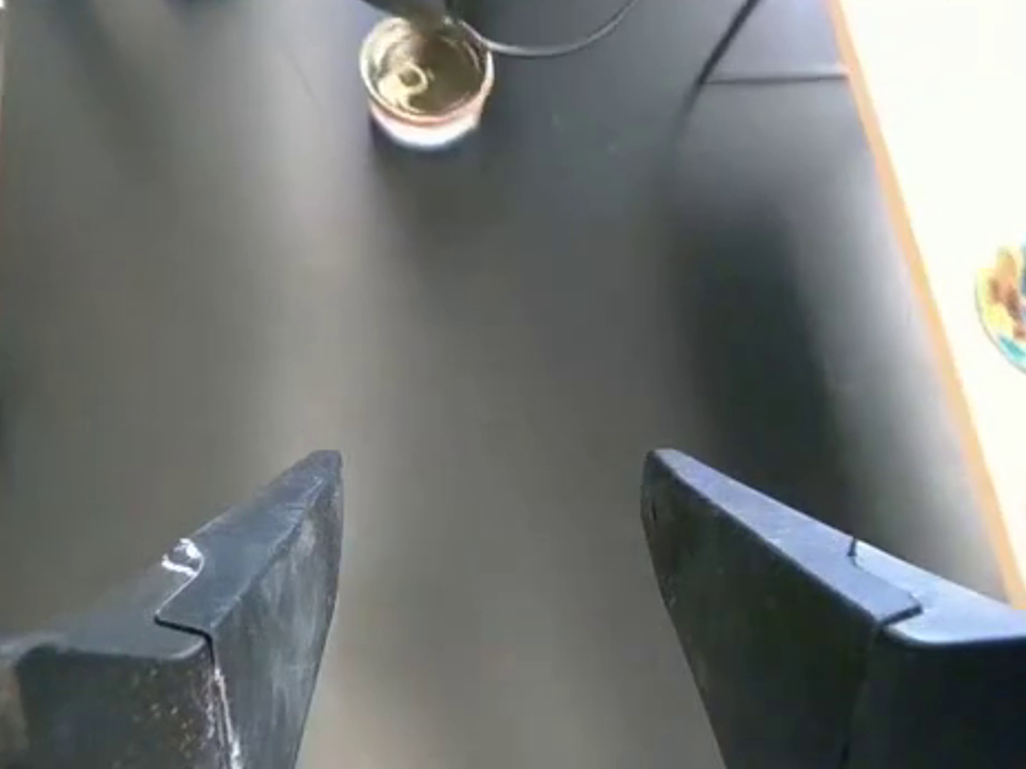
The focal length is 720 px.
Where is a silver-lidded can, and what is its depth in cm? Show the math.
Pixel: (428, 69)
Edges: (364, 79), (488, 91)
Size in the image = √((488 - 364)² + (91 - 79)²) = 125 px
Physical size ≈ 9.0 cm
Depth = focal length · physical size / size in the image = 720 · 9.0 / 125 = 51.8 cm
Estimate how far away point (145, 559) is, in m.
0.424
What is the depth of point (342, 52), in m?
0.534
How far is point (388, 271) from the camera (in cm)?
48.6
